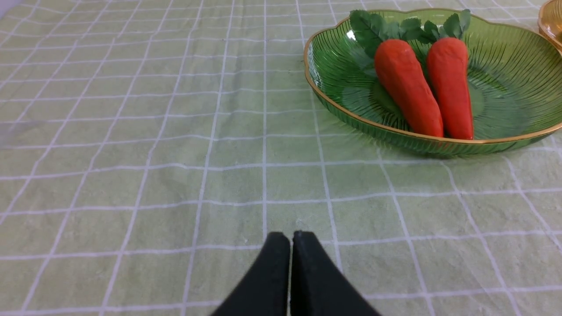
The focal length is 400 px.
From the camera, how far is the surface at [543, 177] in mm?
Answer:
roughly 308 mm
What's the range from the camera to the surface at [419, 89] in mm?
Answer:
roughly 352 mm
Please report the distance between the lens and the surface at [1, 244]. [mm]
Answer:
roughly 272 mm
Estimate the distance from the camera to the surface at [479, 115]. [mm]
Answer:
roughly 370 mm
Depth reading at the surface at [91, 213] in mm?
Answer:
roughly 292 mm
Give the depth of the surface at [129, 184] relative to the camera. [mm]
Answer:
roughly 313 mm
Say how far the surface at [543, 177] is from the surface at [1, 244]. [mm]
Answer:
roughly 399 mm
